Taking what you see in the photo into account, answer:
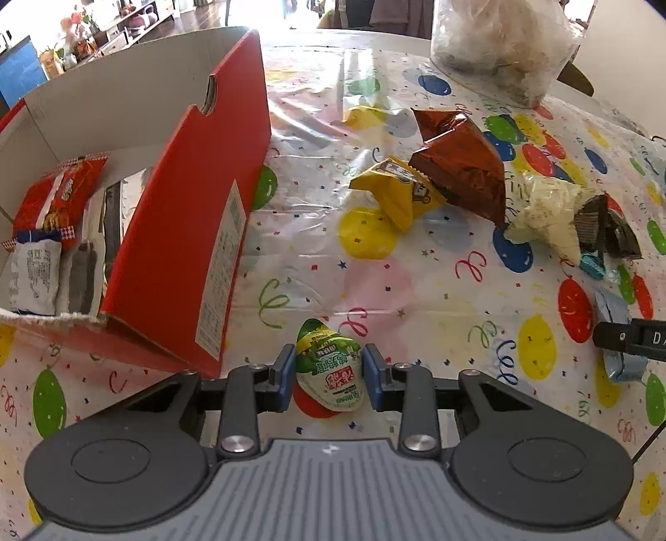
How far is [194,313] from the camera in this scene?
0.126 metres

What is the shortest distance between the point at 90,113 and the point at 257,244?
0.233 metres

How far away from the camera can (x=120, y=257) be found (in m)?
0.076

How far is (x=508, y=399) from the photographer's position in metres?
0.074

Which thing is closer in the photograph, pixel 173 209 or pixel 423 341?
pixel 173 209

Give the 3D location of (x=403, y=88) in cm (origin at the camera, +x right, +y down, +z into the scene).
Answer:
(8.6, -21.9, 30.7)

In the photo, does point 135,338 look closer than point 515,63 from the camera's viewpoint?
Yes

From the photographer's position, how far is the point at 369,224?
0.687ft

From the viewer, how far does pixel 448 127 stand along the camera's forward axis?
20.7 cm

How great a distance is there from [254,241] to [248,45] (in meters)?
0.133

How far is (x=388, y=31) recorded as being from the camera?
1.319m

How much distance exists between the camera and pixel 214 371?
0.151 metres

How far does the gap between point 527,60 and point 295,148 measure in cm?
32.1

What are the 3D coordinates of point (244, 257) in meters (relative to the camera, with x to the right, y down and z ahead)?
(-0.056, -0.013, 0.198)

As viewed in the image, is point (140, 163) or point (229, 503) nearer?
point (229, 503)

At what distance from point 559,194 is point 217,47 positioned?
27.9 centimetres

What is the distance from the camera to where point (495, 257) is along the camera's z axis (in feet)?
0.670
